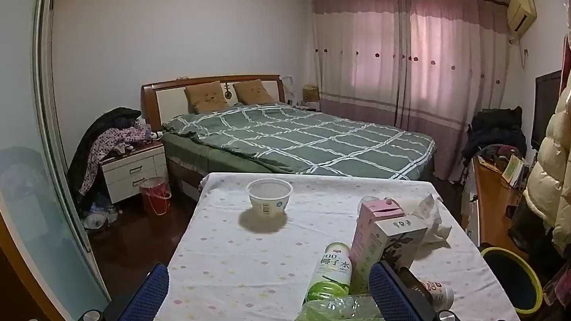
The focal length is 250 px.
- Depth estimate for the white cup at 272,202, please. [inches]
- 18.3 inches
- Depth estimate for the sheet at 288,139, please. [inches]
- 68.4 inches
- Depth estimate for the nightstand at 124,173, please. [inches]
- 70.2 inches
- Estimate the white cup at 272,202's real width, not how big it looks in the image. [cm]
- 7.6 centimeters
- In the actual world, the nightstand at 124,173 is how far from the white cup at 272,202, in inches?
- 69.9 inches
